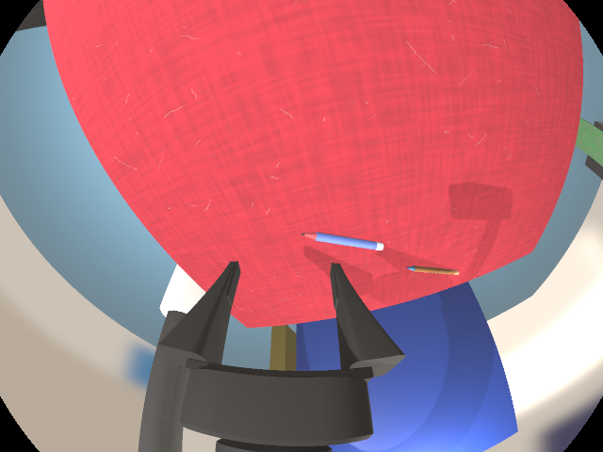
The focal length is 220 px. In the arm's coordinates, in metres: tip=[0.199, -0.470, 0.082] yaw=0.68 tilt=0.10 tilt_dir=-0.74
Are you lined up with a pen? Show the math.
Pen: pixel (344, 240)
Where the gripper would land: (287, 214)
Offset right in the image ≈ 0.054 m
Offset up in the image ≈ -0.026 m
Image right, in the arm's axes = (cos(yaw), sin(yaw)) = (cos(0.68), sin(0.68)) = (0.778, 0.629)
Image up, in the arm's axes = (-sin(yaw), cos(yaw)) = (-0.629, 0.778)
Move = offset right * image right + offset up * image up = 0.054 * (0.778, 0.629) + (-0.026) * (-0.629, 0.778) = (0.058, 0.014) m
Target = tip + move = (0.199, -0.470) + (0.058, 0.014) = (0.257, -0.456) m
Distance to move = sqrt(0.058^2 + 0.014^2) = 0.060 m
Lined up (within 0.02 m)? 0.060 >= 0.02, so no
